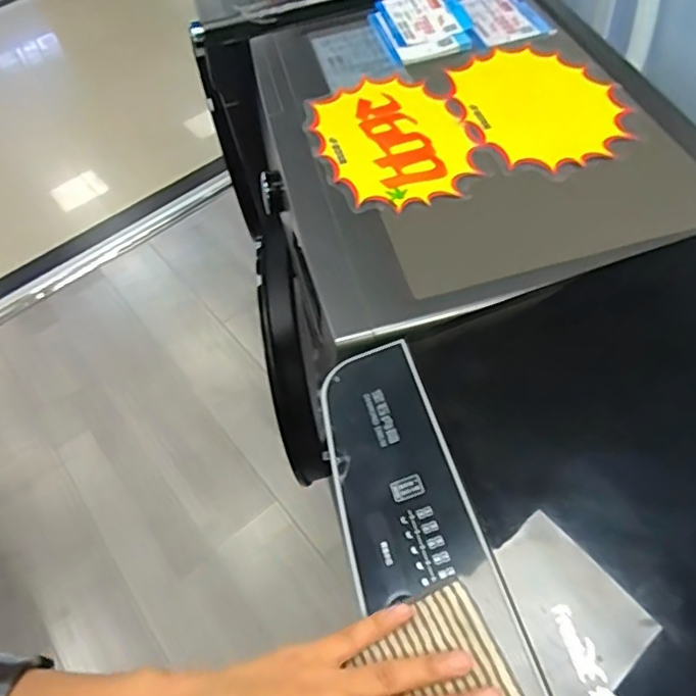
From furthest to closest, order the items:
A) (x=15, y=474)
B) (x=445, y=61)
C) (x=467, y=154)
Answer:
(x=15, y=474)
(x=445, y=61)
(x=467, y=154)

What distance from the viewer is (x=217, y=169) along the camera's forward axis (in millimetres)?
2337

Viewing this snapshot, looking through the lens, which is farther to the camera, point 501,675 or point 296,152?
point 296,152

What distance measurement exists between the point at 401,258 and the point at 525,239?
126mm

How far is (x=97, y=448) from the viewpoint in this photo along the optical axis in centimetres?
167.6

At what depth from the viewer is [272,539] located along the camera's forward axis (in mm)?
1468

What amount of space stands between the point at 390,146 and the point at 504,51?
241 mm

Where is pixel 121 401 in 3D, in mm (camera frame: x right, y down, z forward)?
(-668, 158, 1756)

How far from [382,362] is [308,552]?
1098 mm

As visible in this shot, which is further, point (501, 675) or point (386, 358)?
point (386, 358)

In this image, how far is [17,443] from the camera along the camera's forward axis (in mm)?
1729

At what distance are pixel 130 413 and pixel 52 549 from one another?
0.403 meters

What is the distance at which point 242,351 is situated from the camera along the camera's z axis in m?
1.756

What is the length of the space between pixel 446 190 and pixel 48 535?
143.0 centimetres

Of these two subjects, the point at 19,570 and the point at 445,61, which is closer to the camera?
the point at 445,61

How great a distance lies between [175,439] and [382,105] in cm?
116.5

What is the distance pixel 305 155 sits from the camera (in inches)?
27.24

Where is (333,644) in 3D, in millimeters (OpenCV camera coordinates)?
(-8, 167, 334)

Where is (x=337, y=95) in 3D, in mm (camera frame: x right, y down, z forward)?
(-14, -323, 760)

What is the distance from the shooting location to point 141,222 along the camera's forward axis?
2.246m

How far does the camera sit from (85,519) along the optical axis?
1.545 meters

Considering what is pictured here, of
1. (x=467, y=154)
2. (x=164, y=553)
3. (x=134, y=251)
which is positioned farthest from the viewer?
(x=134, y=251)

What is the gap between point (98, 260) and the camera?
2.184m
